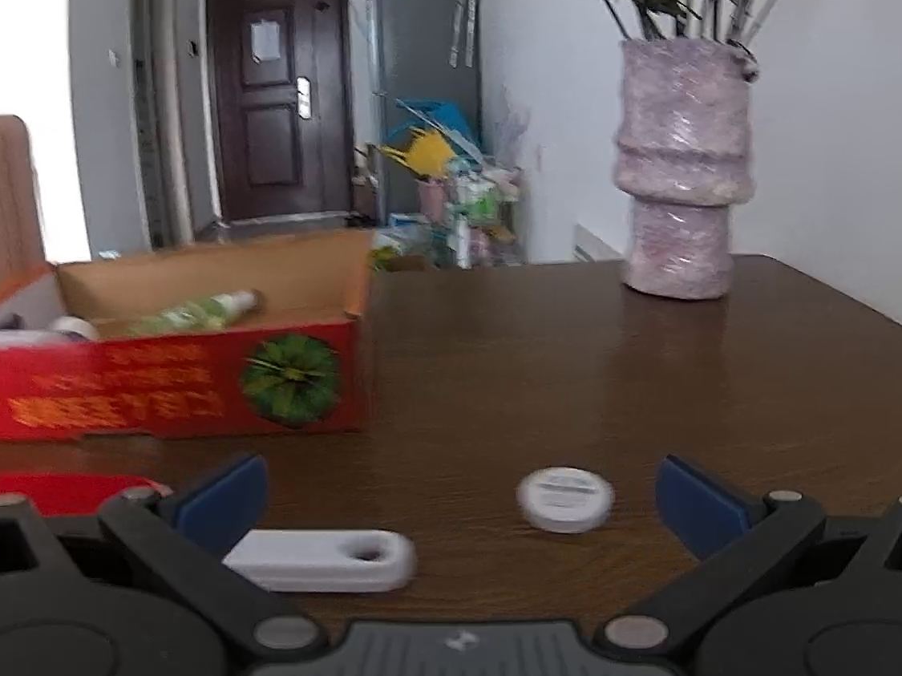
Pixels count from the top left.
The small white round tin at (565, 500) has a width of 0.04 meters.
